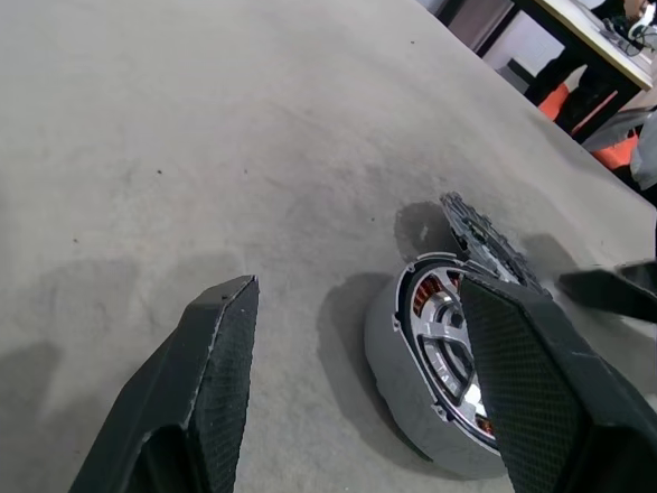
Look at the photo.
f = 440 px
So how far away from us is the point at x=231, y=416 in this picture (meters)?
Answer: 0.079
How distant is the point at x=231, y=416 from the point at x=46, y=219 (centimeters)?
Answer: 10.0
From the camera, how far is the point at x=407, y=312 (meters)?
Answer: 0.154
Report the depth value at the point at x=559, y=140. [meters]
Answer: 0.499
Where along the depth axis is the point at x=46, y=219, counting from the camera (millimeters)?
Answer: 136
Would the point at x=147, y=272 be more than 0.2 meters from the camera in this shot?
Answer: No.
